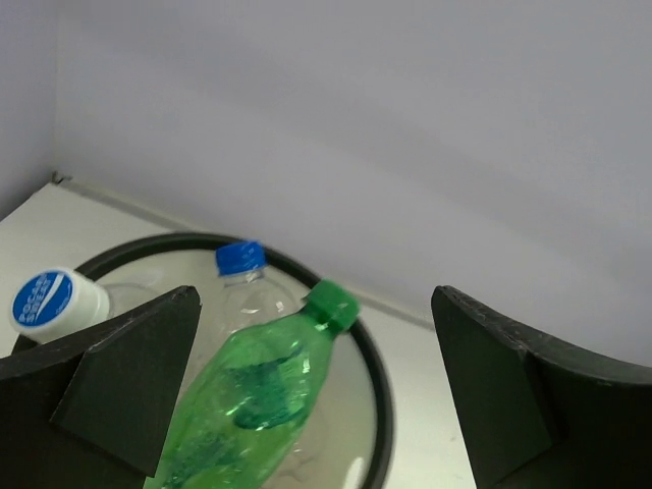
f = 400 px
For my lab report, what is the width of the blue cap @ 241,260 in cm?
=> The blue cap @ 241,260: about 2.0 centimeters.
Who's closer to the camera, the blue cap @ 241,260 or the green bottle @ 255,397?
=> The nearer one is the green bottle.
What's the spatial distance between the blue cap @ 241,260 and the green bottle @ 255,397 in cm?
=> It's about 8.5 centimeters.
